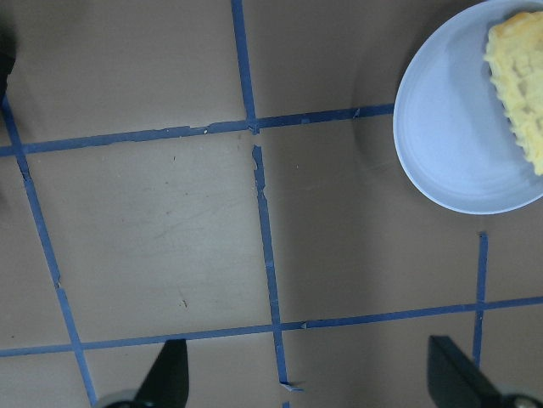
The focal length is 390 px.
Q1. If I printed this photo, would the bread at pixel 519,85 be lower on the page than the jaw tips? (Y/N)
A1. N.

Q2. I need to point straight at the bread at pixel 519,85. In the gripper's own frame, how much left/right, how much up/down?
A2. Shift 20.7 cm to the right and 14.4 cm up.

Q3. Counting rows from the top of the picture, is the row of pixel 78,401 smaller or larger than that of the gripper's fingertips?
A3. The row number is larger for pixel 78,401.

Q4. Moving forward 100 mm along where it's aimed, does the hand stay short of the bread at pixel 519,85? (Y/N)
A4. Y

